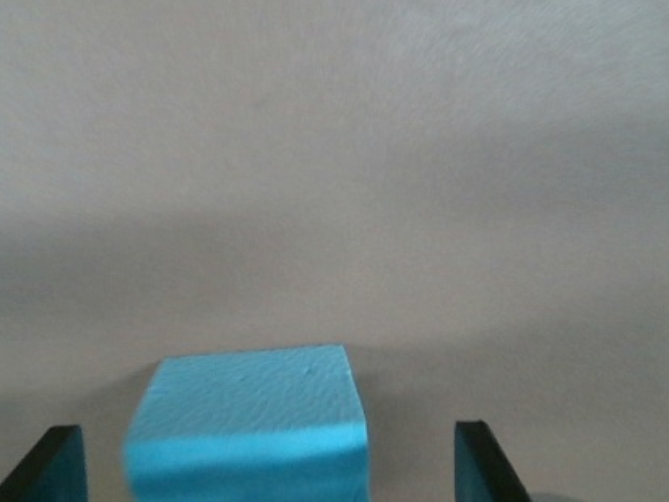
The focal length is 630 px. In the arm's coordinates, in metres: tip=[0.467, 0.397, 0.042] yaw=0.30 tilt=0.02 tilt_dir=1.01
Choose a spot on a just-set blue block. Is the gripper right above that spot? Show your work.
Just-set blue block: pixel (249, 468)
Where the gripper would land: (272, 431)
Error right in the image ≈ -0.005 m
Error up in the image ≈ -0.004 m
Image right, in the arm's axes = (cos(yaw), sin(yaw)) = (cos(0.30), sin(0.30)) = (0.955, 0.296)
Image up, in the arm's axes = (-sin(yaw), cos(yaw)) = (-0.296, 0.955)
Move = error right × image right + error up × image up = -0.005 × (0.955, 0.296) + (-0.004) × (-0.296, 0.955) = (-0.004, -0.005) m
Target = tip + move = (0.467, 0.397) + (-0.004, -0.005) = (0.463, 0.392) m
Length of the move = √((-0.004)² + (-0.005)²) = 0.006 m
Lined up (within 0.02 m)? 0.006 < 0.02, so yes
